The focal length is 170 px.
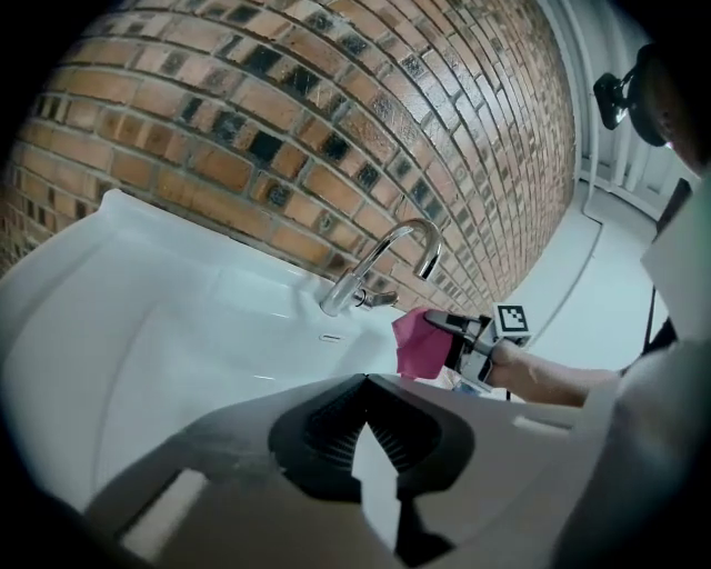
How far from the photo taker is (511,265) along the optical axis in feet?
2.518

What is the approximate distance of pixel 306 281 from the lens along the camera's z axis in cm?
35.3

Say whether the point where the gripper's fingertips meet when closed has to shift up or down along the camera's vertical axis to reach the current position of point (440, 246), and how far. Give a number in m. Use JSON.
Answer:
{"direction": "up", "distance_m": 0.107}

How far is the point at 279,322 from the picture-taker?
28.3cm

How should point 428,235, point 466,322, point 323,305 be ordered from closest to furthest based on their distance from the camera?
1. point 428,235
2. point 466,322
3. point 323,305

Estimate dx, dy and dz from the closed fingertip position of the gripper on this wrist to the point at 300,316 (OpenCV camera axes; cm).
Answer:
(-12.2, 0.3, 20.5)

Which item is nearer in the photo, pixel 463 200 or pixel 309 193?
pixel 309 193

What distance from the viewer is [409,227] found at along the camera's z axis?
26.0cm

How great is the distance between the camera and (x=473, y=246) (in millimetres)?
530

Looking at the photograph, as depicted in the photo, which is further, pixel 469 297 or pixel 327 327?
pixel 469 297

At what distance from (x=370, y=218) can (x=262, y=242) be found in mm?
226

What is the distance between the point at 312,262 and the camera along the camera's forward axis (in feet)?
1.178

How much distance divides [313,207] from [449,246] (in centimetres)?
41.7

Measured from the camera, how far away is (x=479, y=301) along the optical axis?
848 millimetres

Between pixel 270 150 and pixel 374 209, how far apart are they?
0.225m

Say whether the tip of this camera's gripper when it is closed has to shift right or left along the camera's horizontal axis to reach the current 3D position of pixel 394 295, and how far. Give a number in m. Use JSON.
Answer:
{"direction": "right", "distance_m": 0.066}

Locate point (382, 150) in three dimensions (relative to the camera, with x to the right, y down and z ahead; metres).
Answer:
(0.045, -0.260, 0.264)

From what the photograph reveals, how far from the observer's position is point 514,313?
225mm

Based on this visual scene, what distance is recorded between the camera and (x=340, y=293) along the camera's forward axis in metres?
0.343

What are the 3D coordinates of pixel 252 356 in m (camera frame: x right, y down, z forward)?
(-0.181, 0.118, 0.247)

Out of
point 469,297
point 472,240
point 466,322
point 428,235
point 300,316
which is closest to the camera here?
point 428,235

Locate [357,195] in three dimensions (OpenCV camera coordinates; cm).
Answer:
(-0.4, -18.2, 30.4)

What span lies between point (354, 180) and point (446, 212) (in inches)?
10.63

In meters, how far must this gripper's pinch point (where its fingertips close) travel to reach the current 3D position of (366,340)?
0.312

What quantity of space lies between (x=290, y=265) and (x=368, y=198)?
0.212 m

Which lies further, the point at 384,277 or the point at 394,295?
the point at 384,277

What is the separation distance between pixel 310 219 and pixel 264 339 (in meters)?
0.236
